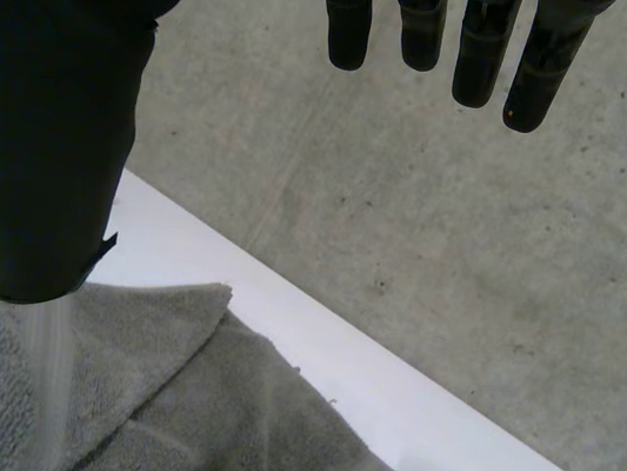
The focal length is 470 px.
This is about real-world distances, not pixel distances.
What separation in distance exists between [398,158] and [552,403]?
39.0cm

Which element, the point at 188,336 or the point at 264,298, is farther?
the point at 264,298

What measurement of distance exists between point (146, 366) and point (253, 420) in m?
0.093

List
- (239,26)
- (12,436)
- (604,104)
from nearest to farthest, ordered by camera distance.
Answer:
1. (12,436)
2. (604,104)
3. (239,26)

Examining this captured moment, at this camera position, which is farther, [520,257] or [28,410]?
[520,257]

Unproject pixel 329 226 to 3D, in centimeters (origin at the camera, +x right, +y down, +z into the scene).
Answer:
(2.5, -1.3, 69.5)

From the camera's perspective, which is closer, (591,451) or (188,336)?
(188,336)

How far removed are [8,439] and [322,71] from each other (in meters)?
0.591

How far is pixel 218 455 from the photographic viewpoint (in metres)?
0.325

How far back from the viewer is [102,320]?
369mm

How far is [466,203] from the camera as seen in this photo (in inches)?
24.48

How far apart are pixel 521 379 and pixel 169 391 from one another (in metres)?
0.475

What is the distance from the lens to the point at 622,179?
0.553m

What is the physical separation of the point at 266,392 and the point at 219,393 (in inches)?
1.70

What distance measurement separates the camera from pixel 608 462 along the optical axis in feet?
1.918

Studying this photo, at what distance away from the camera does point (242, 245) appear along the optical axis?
750 millimetres

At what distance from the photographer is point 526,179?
1.944 ft

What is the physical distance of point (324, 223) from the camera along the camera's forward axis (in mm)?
698

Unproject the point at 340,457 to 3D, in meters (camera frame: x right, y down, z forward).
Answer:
(0.023, 0.185, 0.386)

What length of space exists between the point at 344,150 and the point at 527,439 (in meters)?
0.476

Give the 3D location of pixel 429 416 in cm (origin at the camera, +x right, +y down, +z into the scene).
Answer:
(14.0, 21.7, 55.2)

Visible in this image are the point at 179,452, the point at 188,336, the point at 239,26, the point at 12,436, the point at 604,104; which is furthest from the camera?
the point at 239,26

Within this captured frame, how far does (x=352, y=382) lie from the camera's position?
53.3cm
